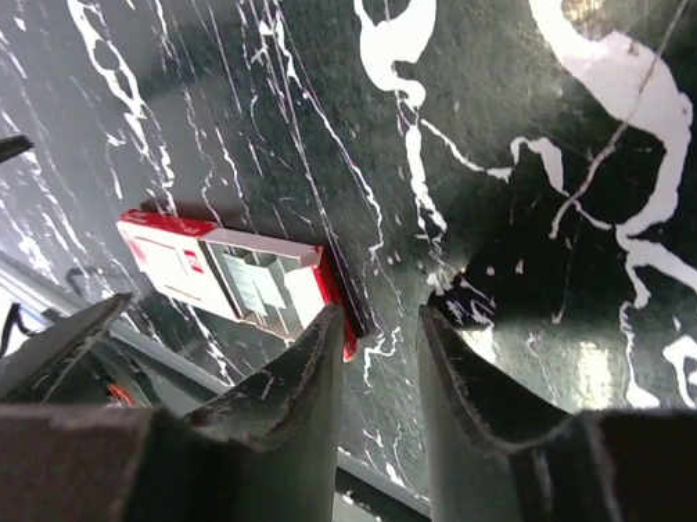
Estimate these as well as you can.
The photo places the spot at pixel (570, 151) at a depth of ninety-four millimetres.
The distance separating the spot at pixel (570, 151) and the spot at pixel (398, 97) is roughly thirty-nine millimetres.
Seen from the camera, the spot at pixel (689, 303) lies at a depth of ninety-five millimetres.
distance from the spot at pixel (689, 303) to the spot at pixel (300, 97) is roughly ninety-eight millimetres
